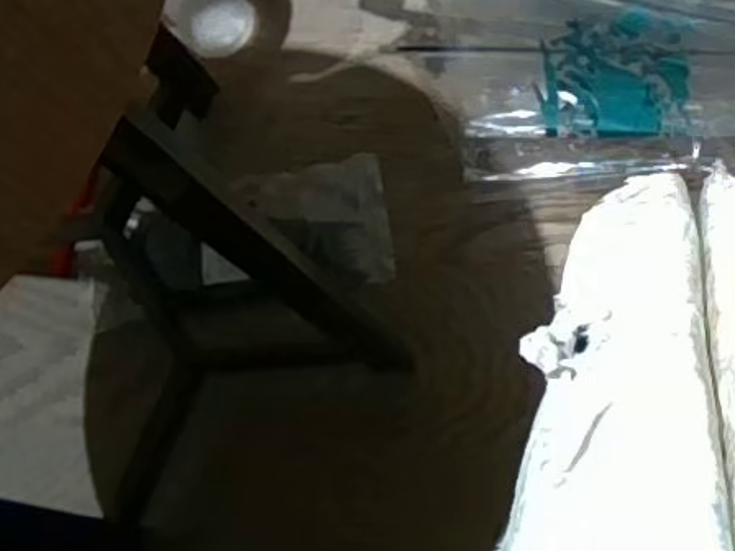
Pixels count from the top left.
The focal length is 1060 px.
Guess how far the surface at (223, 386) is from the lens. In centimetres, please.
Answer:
I'd say 80.3 centimetres.
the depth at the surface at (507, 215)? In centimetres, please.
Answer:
Roughly 78.3 centimetres.
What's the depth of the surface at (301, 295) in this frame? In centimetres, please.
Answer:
Roughly 60.3 centimetres from the viewpoint.
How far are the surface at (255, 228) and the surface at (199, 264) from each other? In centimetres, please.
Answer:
31.6 centimetres or so.
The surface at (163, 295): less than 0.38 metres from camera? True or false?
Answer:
false
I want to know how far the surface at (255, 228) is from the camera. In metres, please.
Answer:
Depth: 0.509 metres.
